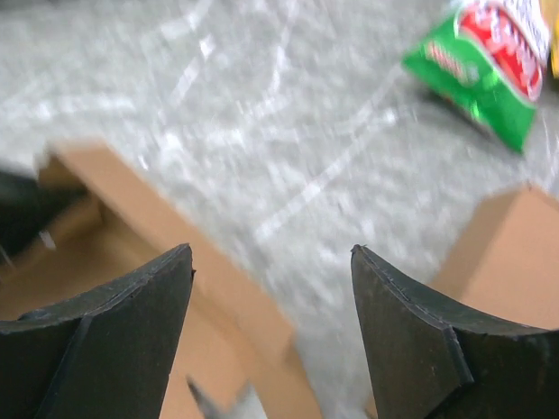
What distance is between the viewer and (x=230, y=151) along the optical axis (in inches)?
15.08

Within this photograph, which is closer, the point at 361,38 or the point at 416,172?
the point at 416,172

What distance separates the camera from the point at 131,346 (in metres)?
0.090

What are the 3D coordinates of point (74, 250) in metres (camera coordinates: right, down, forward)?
(-0.193, 0.038, 0.333)

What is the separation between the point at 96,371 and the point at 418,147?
403mm

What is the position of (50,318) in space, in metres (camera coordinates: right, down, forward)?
(-0.047, 0.022, 0.073)

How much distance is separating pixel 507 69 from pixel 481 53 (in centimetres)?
3.3

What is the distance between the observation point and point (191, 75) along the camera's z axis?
0.406 metres

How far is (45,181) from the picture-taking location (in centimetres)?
26.8

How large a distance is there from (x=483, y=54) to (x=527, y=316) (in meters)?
0.249

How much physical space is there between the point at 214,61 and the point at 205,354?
0.318 metres

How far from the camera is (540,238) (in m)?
0.319

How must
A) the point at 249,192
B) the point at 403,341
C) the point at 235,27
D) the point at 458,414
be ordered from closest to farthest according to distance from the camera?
the point at 458,414
the point at 403,341
the point at 249,192
the point at 235,27

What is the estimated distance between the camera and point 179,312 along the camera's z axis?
0.424ft

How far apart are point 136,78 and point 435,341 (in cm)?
42.0

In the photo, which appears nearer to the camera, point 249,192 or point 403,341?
point 403,341

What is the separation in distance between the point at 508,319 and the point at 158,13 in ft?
1.613

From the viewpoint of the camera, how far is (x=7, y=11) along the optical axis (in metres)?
0.407

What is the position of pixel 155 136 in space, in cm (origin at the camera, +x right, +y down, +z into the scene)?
(-13.3, -7.8, 38.0)

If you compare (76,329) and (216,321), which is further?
(216,321)

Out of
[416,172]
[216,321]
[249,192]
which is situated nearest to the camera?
[216,321]

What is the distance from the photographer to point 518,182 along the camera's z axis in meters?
0.408

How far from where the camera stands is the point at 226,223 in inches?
14.15
